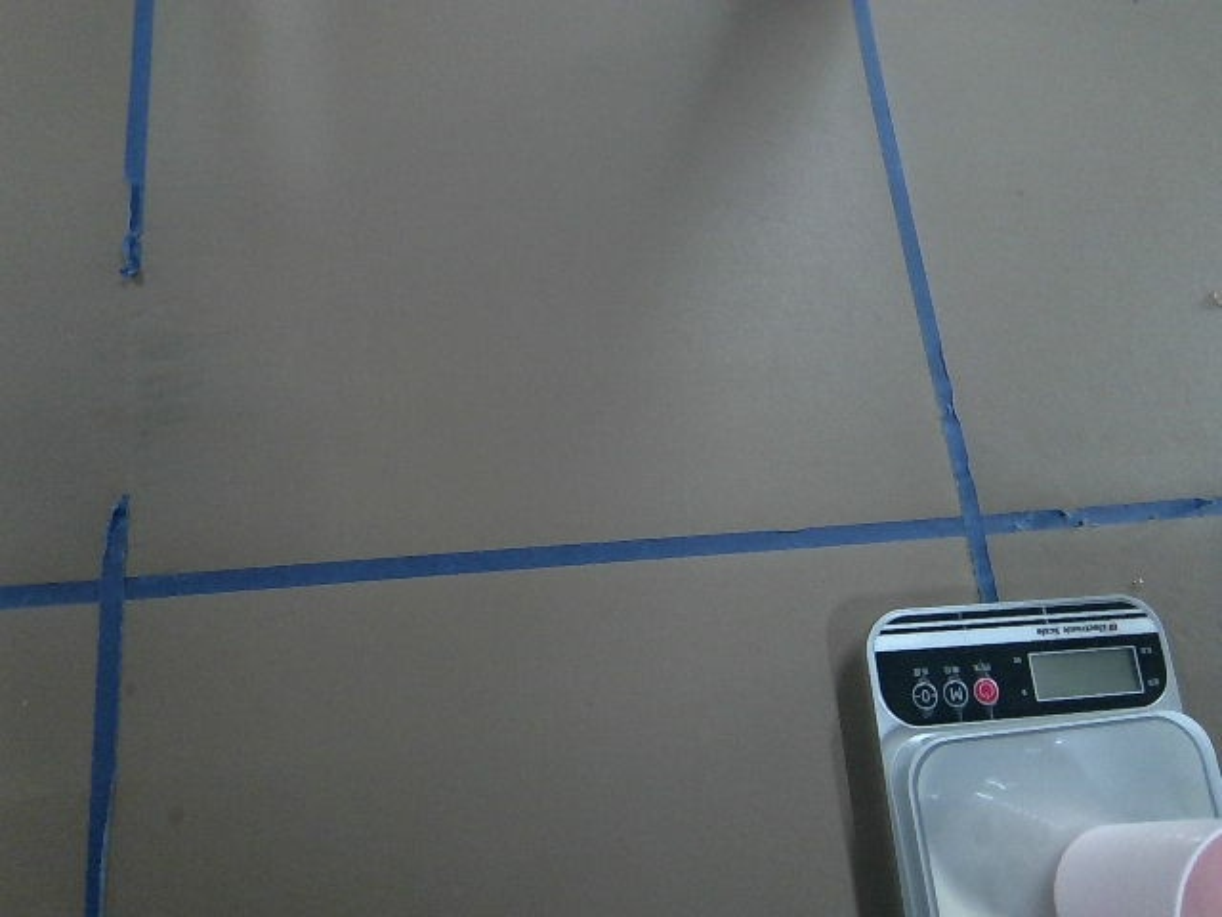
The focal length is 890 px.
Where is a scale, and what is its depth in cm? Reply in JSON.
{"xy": [1033, 725], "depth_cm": 39.7}
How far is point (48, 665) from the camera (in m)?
0.372
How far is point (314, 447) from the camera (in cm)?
41.2
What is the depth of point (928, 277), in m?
0.479
